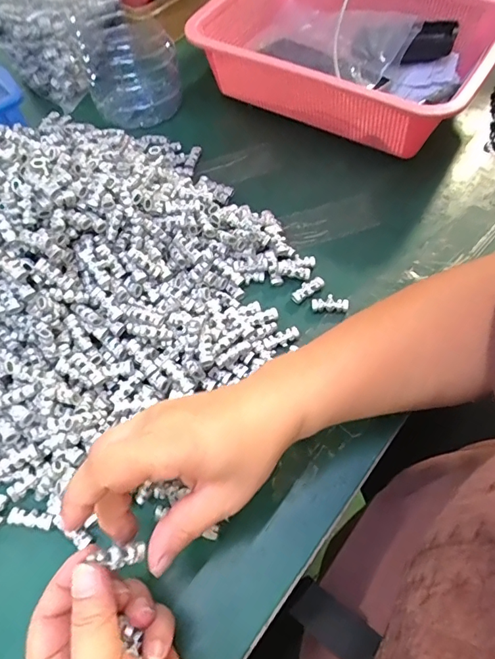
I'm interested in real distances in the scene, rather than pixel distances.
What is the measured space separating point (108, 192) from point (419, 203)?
29.2 cm

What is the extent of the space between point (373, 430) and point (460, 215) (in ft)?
0.770

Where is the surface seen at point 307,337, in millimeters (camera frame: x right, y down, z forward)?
(50, 6, 379)

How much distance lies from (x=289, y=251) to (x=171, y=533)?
0.253 m

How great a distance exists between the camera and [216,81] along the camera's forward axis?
522mm

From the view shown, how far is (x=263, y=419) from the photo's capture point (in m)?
0.262

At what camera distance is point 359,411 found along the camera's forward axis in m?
0.291

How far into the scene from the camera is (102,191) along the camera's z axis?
1.231ft

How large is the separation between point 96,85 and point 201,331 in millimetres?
325

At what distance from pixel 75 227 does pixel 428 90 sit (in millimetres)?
404

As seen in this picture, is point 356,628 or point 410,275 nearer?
point 356,628

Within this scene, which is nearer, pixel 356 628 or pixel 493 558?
pixel 493 558

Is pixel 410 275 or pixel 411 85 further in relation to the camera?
pixel 411 85

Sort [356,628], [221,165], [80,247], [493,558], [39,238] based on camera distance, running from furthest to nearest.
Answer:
1. [221,165]
2. [80,247]
3. [39,238]
4. [356,628]
5. [493,558]

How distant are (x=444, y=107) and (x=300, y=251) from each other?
0.180 m

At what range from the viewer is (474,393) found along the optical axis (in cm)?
30.5

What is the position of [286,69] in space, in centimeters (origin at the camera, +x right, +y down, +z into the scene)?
(3.7, -24.9, 43.0)

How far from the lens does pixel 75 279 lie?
0.368 metres

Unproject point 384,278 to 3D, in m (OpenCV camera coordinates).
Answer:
(0.121, -0.046, 0.408)

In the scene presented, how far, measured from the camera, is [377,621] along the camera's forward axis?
30.0 centimetres

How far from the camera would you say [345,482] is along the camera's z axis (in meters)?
0.323

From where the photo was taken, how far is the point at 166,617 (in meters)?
0.258

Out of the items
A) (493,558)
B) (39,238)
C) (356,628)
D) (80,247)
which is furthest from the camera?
(80,247)
